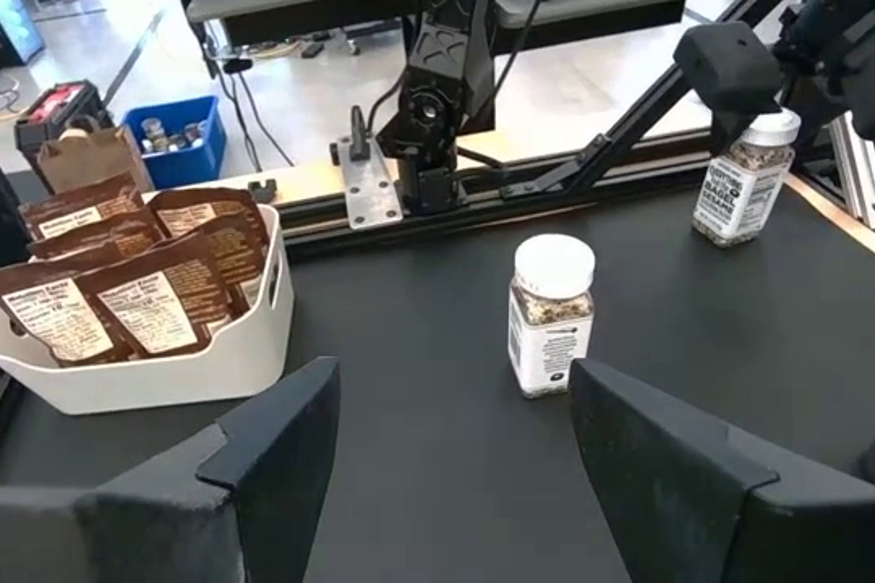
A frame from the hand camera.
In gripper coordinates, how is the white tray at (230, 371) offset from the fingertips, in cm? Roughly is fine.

Go 13 centimeters to the left, 12 centimeters down and 23 centimeters forward.

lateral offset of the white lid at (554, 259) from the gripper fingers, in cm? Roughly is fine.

7 centimeters to the right or so.

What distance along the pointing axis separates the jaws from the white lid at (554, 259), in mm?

197 millimeters forward.

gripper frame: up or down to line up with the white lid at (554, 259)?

For pointing at the white lid at (554, 259), the required vertical shift in the gripper frame is down.

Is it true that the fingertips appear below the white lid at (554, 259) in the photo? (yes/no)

Yes.

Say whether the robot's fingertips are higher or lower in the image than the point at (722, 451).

The robot's fingertips are higher in the image.

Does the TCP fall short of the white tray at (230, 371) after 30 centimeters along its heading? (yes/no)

No.

